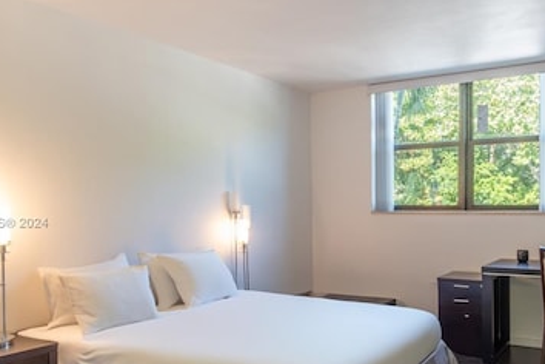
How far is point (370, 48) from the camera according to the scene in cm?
412

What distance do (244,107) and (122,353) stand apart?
2751 mm

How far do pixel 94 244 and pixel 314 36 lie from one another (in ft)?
7.03

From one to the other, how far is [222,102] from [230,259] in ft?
4.63

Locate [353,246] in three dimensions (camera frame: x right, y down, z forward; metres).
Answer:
(0.90, 0.71, 5.55)

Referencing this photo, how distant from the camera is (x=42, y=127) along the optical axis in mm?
3475

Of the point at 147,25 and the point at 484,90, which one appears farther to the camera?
the point at 484,90

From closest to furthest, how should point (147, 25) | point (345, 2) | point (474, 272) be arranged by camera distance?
point (345, 2) → point (147, 25) → point (474, 272)

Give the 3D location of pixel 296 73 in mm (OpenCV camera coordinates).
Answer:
(248, -1026, 5005)

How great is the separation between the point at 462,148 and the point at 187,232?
274 cm

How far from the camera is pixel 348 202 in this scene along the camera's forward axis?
559cm

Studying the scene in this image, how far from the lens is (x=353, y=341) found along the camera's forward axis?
2580 mm

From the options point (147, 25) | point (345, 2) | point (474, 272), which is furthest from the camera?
point (474, 272)

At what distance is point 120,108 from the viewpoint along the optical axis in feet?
12.9

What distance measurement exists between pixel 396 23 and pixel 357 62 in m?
1.01

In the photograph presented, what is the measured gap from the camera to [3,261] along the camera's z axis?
10.3ft

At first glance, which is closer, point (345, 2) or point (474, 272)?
point (345, 2)

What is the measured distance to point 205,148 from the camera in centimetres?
456

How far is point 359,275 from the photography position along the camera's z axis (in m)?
5.49

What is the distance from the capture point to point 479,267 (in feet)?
15.4

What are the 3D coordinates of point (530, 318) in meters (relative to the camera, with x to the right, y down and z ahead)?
(2.37, 1.25, 4.37)

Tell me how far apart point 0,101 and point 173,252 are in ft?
5.16

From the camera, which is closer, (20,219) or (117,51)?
(20,219)
